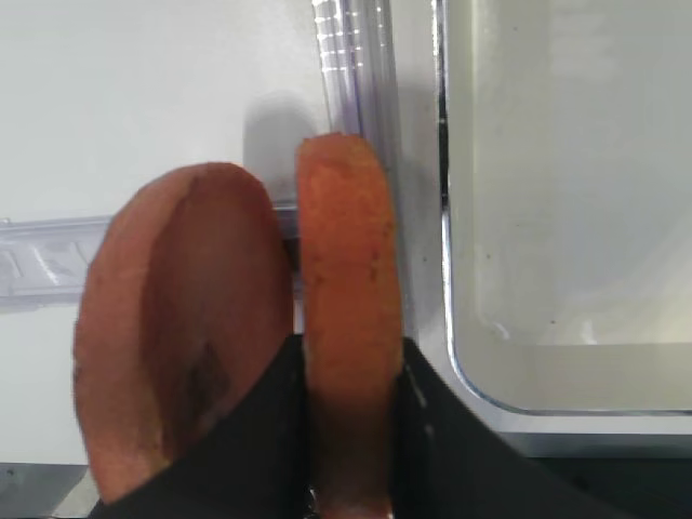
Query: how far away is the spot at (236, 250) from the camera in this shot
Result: 133 millimeters
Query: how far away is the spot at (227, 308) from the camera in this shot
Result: 126 millimeters
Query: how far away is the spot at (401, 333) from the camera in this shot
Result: 94 millimeters
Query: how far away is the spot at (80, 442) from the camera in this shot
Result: 247 millimeters
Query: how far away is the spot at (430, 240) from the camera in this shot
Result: 178 millimeters
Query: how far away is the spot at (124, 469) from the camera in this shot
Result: 96 millimeters
